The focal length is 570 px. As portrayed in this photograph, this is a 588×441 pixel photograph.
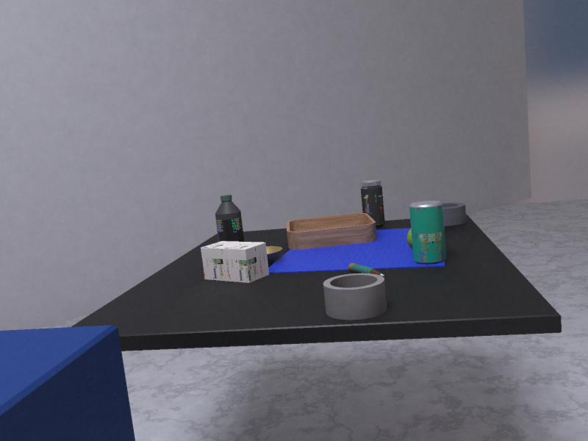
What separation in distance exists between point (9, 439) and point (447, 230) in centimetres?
126.2

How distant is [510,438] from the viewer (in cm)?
158.7

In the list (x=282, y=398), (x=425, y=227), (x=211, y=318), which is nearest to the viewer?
(x=211, y=318)

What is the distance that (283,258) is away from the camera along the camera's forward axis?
136.7 cm

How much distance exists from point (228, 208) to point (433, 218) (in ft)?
1.91

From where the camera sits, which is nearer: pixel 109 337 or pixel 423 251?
pixel 109 337

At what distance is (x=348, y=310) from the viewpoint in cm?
87.9

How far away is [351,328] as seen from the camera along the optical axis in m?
0.86

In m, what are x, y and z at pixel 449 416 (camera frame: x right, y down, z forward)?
(0.471, 0.594, 1.739)

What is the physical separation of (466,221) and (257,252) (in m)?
0.69

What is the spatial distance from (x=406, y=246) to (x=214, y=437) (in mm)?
887

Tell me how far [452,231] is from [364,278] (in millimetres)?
613

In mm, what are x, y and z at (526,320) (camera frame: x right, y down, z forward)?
(332, 142, 818)

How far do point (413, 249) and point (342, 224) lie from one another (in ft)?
1.61

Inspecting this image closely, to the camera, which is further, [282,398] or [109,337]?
[282,398]

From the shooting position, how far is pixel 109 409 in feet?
1.83

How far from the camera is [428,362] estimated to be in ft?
7.03

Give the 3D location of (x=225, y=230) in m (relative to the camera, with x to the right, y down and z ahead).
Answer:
(-0.181, 0.026, 1.510)

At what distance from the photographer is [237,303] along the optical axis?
40.82 inches

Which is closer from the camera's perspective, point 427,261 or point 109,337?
point 109,337

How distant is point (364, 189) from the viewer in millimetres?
1654

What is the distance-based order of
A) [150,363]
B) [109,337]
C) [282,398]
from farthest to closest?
[150,363]
[282,398]
[109,337]

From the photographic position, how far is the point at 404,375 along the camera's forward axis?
2.05 meters
